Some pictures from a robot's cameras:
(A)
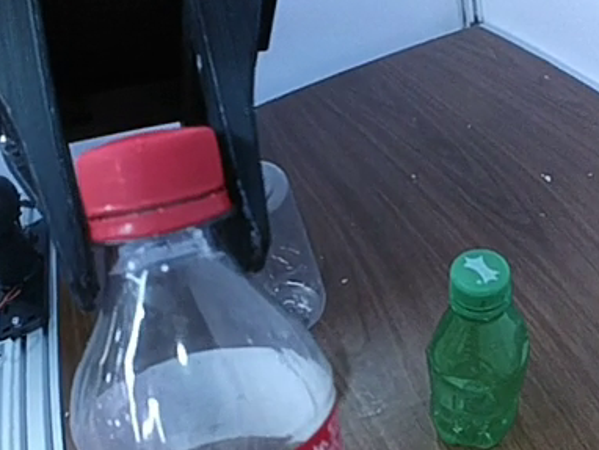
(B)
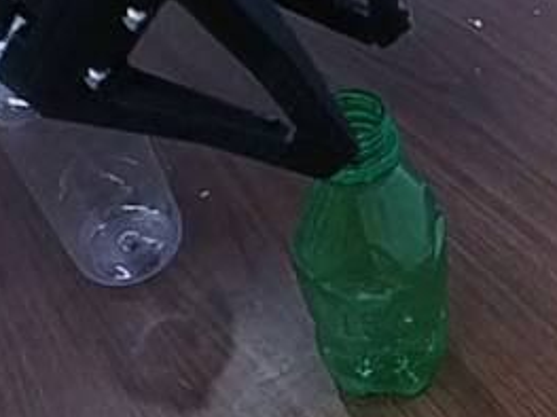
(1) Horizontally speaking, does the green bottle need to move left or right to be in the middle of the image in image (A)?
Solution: left
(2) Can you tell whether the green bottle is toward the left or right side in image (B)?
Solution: right
